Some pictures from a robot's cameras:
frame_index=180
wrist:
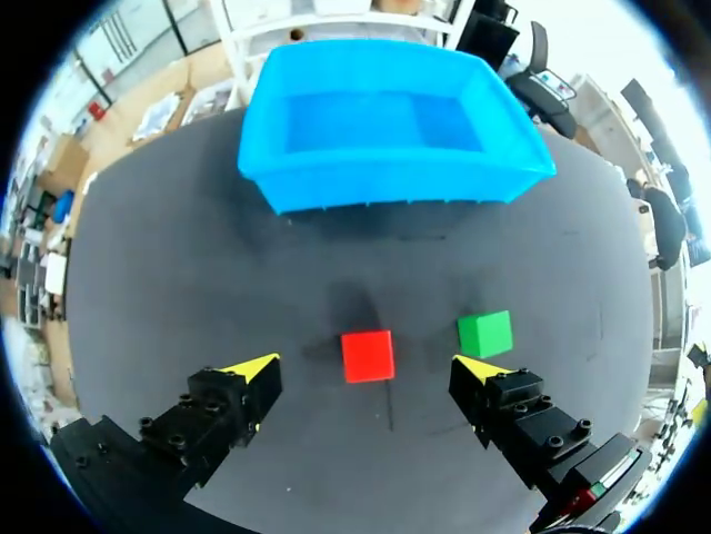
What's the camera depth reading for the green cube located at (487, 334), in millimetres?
142

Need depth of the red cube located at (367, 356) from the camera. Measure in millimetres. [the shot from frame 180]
136

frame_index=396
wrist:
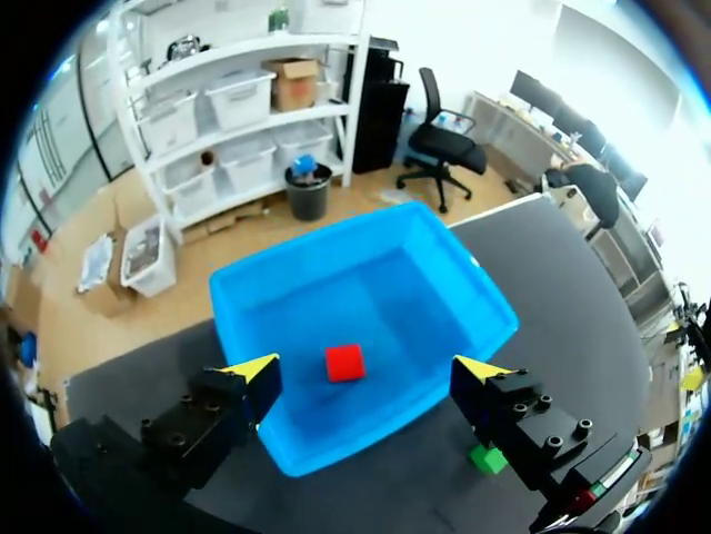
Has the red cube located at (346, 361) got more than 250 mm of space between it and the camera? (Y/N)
N.

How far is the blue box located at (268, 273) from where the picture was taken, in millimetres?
198

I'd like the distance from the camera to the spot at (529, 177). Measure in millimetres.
2052

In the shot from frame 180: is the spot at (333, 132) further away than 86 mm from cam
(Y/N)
Y.

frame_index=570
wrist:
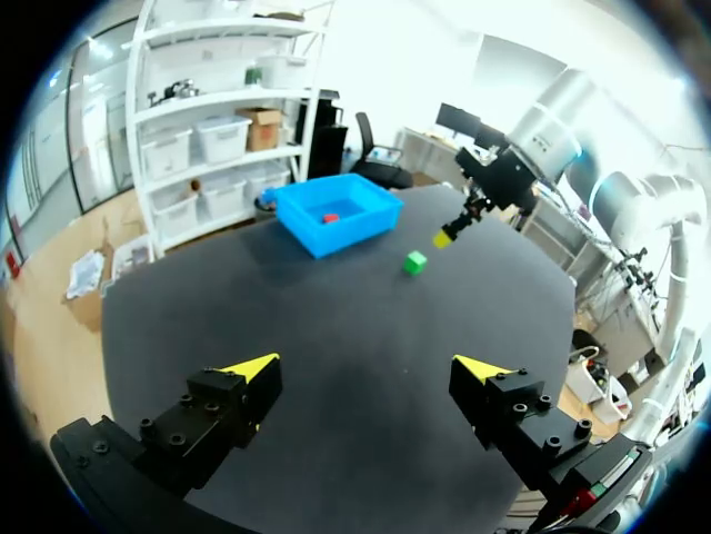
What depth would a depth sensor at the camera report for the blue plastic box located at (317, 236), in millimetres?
383

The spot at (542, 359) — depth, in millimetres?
351

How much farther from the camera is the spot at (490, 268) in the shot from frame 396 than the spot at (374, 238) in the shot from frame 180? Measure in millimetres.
127

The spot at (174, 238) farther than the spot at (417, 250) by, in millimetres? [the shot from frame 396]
778

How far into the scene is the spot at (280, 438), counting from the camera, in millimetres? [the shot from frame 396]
123

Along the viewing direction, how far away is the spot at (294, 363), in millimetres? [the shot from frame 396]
205

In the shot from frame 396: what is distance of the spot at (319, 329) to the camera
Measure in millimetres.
226

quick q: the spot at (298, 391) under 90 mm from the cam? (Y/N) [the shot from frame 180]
N.

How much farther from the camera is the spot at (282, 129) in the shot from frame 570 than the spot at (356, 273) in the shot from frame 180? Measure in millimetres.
1202

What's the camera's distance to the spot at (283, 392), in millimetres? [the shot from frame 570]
241

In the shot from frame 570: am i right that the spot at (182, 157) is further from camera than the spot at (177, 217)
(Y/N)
N.

